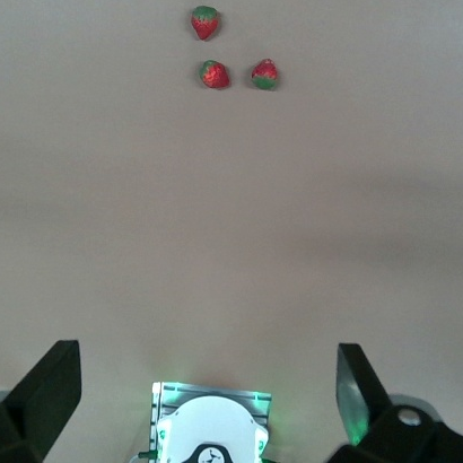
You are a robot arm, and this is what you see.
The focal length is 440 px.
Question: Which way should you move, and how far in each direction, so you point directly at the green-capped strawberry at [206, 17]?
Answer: 2.9 cm left, then 22.7 cm up

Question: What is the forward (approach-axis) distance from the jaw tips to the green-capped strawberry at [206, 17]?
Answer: approximately 38.3 cm

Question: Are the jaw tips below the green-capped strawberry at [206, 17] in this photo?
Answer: yes

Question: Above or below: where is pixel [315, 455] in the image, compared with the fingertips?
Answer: below

